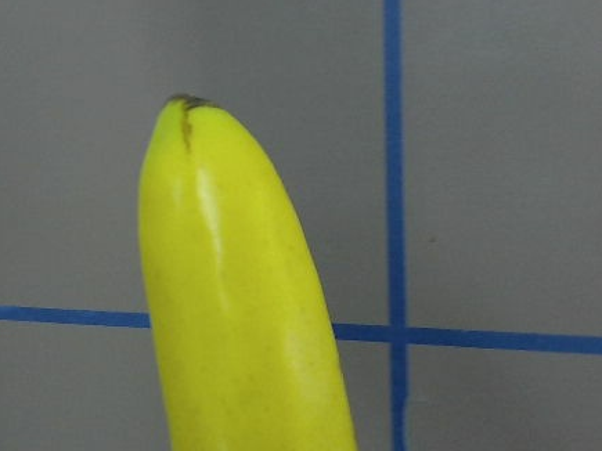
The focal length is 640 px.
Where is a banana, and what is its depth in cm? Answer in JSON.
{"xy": [262, 433], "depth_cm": 13.1}
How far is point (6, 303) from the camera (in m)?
0.455
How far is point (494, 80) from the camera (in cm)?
37.0
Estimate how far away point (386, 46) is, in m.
0.388
